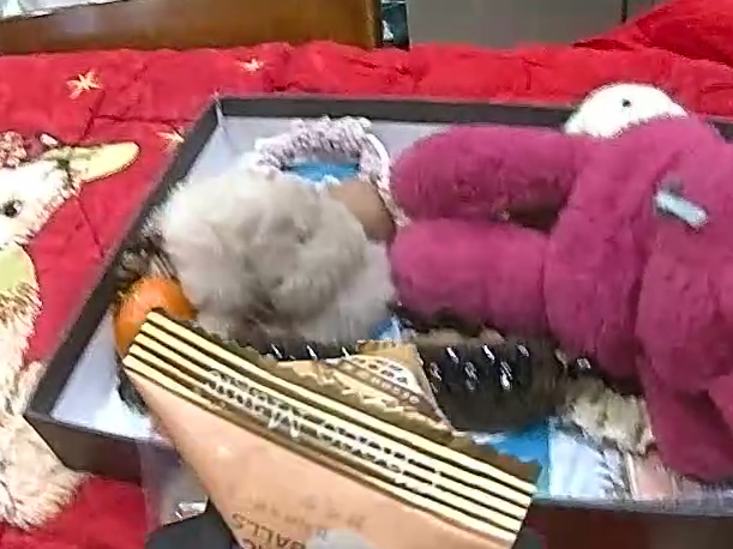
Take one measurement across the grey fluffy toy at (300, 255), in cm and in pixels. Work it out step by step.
Physical size ≈ 8.3 cm
Endpoints: (169, 258), (387, 254)
Size in pixels = √((387 − 169)² + (258 − 254)²) = 218 px
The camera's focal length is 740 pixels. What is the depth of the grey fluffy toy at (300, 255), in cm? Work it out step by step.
Depth = focal length × physical size ÷ size in pixels = 740 × 8.3 ÷ 218 = 28.2 cm
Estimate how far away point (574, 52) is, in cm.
44.6
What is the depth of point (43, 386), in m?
0.263
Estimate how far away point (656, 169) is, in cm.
21.5
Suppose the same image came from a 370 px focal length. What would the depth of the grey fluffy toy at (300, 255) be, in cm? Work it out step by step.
Depth = focal length × physical size ÷ size in pixels = 370 × 8.3 ÷ 218 = 14.1 cm
